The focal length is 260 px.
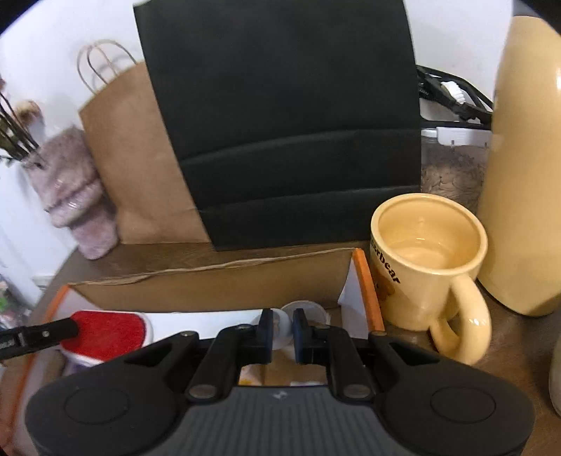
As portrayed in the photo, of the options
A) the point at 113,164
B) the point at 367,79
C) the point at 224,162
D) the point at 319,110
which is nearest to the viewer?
the point at 367,79

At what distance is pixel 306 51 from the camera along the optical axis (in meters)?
0.167

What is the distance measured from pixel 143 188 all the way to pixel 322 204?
247mm

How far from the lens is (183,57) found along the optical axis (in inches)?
7.05

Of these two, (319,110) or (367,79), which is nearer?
(367,79)

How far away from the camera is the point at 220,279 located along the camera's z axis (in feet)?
0.676

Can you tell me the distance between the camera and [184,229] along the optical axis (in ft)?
1.129

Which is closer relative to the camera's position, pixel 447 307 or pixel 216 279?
pixel 447 307

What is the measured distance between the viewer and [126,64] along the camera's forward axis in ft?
0.837

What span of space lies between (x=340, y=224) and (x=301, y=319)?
0.577ft

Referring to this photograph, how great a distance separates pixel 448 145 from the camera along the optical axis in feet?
0.642

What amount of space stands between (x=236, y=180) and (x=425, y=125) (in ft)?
0.649

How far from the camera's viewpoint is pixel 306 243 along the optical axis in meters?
0.299

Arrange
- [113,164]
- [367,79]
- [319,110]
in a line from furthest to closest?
[113,164] → [319,110] → [367,79]

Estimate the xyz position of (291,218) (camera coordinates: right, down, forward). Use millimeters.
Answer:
(11, -37, 282)

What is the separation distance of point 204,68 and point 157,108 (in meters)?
0.102

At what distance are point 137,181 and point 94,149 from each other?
121 millimetres

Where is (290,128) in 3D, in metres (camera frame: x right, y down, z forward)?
(0.007, -0.113, 0.218)

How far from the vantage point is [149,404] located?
46 mm

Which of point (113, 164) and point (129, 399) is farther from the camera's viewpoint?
point (113, 164)

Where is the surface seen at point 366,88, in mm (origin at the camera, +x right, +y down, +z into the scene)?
(71, -139, 180)

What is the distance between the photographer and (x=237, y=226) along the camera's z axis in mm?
302

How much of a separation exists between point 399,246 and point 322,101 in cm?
14.3
